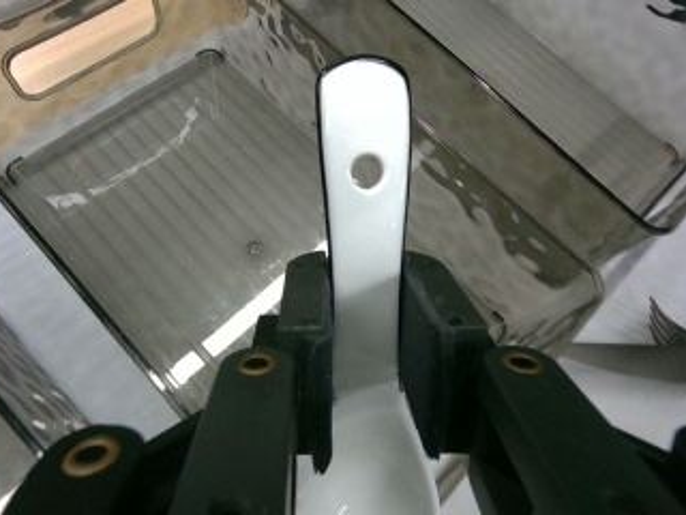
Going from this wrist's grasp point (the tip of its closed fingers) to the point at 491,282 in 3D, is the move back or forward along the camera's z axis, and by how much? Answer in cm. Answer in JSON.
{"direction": "forward", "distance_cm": 13.1}

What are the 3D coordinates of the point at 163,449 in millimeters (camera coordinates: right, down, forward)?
(-25, 27, 63)

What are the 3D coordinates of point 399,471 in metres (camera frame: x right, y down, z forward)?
(0.011, 0.043, 0.093)

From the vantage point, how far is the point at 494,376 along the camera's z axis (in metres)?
0.069

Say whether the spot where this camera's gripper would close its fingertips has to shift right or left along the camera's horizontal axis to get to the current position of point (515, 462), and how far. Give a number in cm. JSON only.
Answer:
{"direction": "right", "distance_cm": 1.7}

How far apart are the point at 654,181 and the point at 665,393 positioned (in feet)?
0.456

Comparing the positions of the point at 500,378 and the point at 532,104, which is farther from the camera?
the point at 532,104

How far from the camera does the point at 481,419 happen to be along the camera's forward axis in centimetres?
7.5

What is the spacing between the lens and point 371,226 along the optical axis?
89mm

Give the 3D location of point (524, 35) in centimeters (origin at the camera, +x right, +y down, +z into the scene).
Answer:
(13.5, -16.6, 35.2)

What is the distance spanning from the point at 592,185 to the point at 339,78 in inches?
6.61

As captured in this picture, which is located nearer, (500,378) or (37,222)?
(500,378)

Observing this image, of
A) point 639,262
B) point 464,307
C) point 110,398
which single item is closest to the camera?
point 464,307

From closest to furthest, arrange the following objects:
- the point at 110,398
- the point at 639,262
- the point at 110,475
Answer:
the point at 110,475 → the point at 110,398 → the point at 639,262

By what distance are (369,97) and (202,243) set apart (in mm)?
184

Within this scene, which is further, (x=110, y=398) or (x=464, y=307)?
(x=110, y=398)

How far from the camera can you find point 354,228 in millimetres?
88

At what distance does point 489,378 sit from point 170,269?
205mm

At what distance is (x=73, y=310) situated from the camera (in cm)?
22.7

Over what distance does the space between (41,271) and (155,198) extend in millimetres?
68

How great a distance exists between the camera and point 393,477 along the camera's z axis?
0.093 m

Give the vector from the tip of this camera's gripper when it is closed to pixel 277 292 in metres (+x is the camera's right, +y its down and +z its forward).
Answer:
(-0.039, 0.011, 0.131)

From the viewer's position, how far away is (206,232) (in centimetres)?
25.2

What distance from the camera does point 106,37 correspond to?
242 mm

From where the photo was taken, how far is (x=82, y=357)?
220mm

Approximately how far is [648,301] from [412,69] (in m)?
0.194

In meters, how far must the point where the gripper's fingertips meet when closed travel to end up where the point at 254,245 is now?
0.150
